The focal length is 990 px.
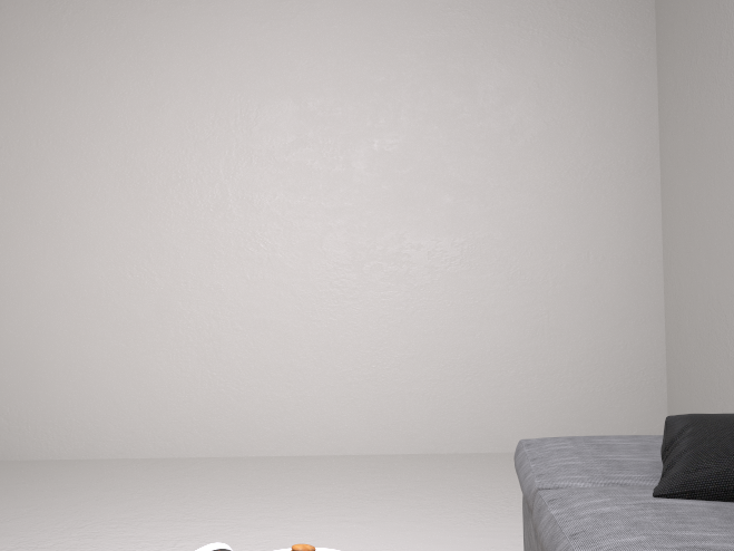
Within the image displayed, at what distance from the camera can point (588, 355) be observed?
19.5ft

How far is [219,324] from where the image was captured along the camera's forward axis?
6.08 meters

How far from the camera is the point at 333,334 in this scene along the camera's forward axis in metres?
6.03

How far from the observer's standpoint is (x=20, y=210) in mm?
6180

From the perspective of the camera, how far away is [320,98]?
609 cm

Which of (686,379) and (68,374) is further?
(68,374)

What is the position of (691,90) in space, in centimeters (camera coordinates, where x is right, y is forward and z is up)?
(168, 523, 95)

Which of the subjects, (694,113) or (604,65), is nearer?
(694,113)

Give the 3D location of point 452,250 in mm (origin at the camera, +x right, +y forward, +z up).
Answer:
(517, 6003, 150)

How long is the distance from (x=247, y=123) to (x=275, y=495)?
8.06ft

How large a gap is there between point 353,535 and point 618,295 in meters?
2.77

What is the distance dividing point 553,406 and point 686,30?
2.23 m

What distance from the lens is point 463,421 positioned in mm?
5962

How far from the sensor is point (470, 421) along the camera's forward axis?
5.96 meters

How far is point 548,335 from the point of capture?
5950mm

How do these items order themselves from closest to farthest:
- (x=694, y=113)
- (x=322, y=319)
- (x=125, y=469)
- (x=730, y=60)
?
1. (x=730, y=60)
2. (x=694, y=113)
3. (x=125, y=469)
4. (x=322, y=319)

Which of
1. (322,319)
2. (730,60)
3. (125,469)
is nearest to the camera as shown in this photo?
(730,60)

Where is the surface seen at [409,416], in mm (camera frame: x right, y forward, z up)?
(257, 5984, -857)

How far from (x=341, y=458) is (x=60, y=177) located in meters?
2.49

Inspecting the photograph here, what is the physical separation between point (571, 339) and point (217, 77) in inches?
106

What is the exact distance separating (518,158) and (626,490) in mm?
4039

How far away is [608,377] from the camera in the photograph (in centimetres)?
592

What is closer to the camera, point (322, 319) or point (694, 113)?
point (694, 113)
